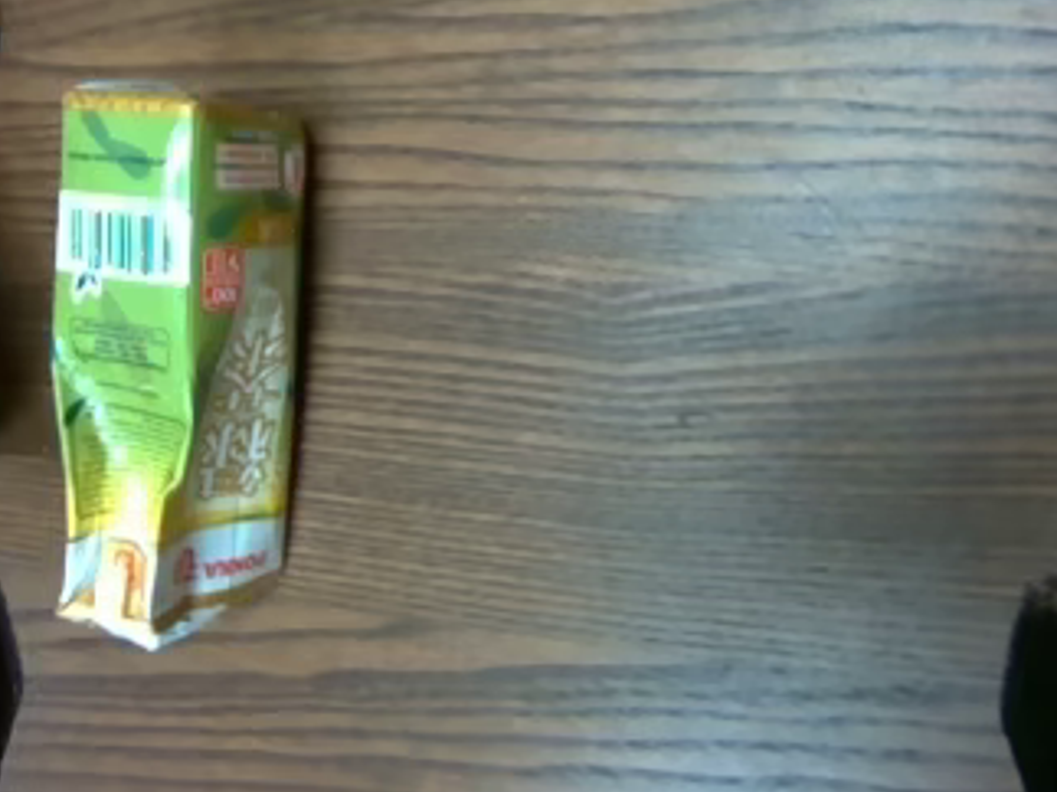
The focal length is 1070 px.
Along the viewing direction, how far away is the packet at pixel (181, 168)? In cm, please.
24.4 centimeters
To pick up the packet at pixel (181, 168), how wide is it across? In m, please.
0.059 meters
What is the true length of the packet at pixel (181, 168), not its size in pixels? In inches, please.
5.2 inches
